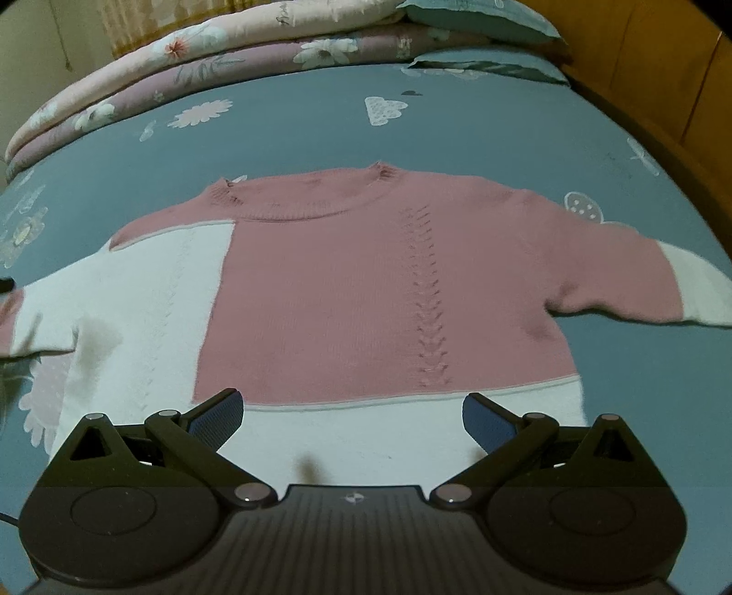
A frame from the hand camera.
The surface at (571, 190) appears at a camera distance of 34.6 centimetres.
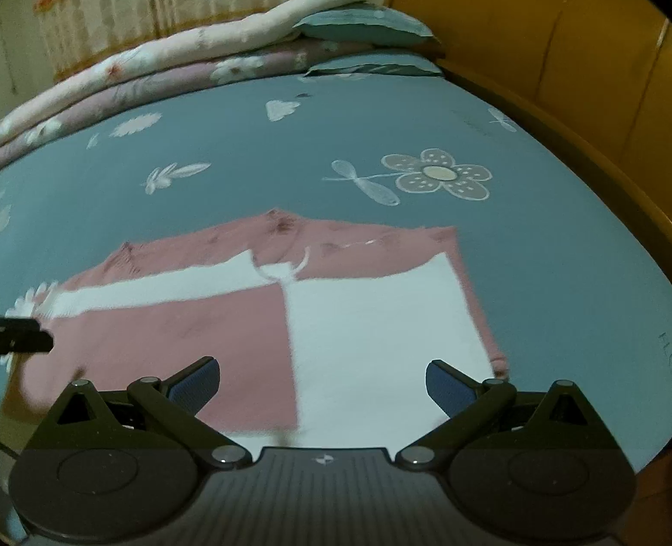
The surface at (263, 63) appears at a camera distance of 83.4 centimetres.
